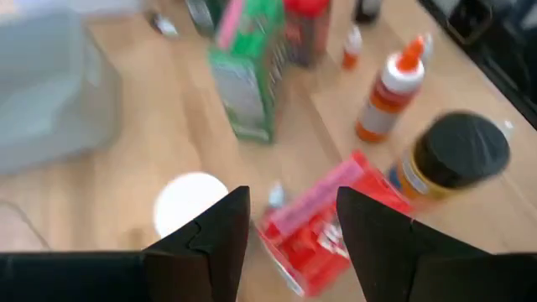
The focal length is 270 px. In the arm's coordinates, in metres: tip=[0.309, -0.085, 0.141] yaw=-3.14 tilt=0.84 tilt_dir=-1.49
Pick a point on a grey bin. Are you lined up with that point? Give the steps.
Grey bin: pixel (60, 85)
Where the gripper would land, going straight down: (296, 254)
Gap right in the picture ~ -0.286 m
Gap up in the picture ~ 0.198 m
Picture right, in the arm's axes = (cos(yaw), sin(yaw)) = (cos(-3.14), sin(-3.14)) = (-1.000, -0.002)
Picture up, in the arm's axes = (-sin(yaw), cos(yaw)) = (0.002, -1.000)
Move = gap right * picture right + gap up * picture up = -0.286 * (-1.000, -0.002) + 0.198 * (0.002, -1.000) = (0.286, -0.197) m
New position = tip + move = (0.309, -0.085) + (0.286, -0.197) = (0.595, -0.282) m
Distance to move = sqrt(0.286**2 + (-0.197)**2) = 0.347 m
Lined up (within 0.02 m)? 0.347 >= 0.02, so no
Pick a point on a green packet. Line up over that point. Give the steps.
Green packet: pixel (248, 62)
Where the gripper would land, going straight down: (296, 254)
Gap right in the picture ~ -0.027 m
Gap up in the picture ~ 0.103 m
Picture right, in the arm's axes = (cos(yaw), sin(yaw)) = (cos(-3.14), sin(-3.14)) = (-1.000, -0.002)
Picture up, in the arm's axes = (-sin(yaw), cos(yaw)) = (0.002, -1.000)
Move = gap right * picture right + gap up * picture up = -0.027 * (-1.000, -0.002) + 0.103 * (0.002, -1.000) = (0.027, -0.103) m
New position = tip + move = (0.309, -0.085) + (0.027, -0.103) = (0.336, -0.188) m
Distance to move = sqrt(0.027**2 + (-0.103)**2) = 0.106 m
Lined up before the move (within 0.02 m)? 0.106 >= 0.02, so no
